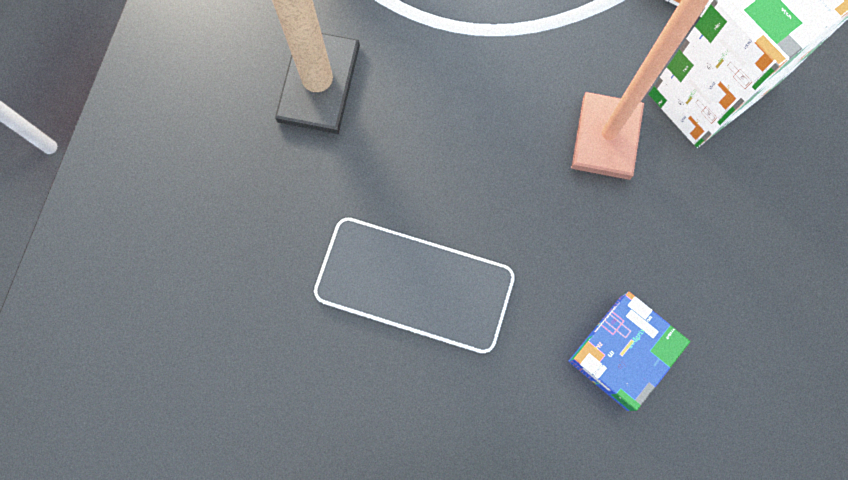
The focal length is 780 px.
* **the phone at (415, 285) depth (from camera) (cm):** 65
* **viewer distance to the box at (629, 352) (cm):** 62
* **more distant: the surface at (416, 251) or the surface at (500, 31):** surface at (416, 251)
